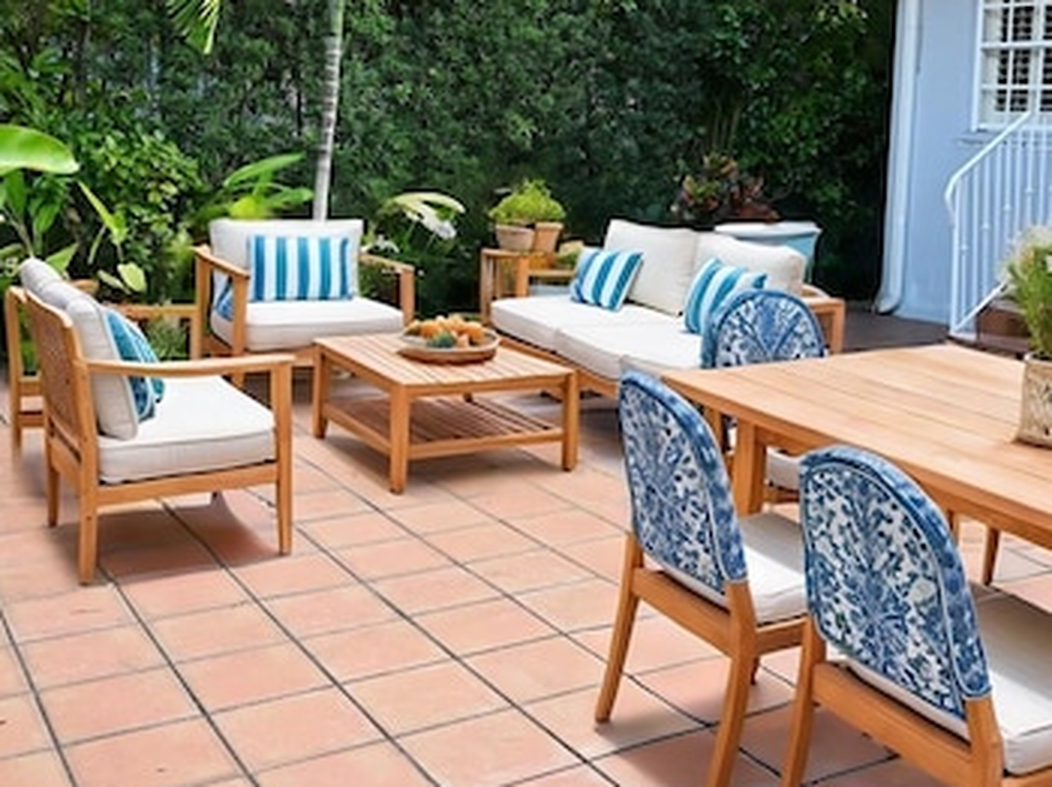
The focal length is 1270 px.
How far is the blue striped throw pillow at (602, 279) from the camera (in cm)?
634.0
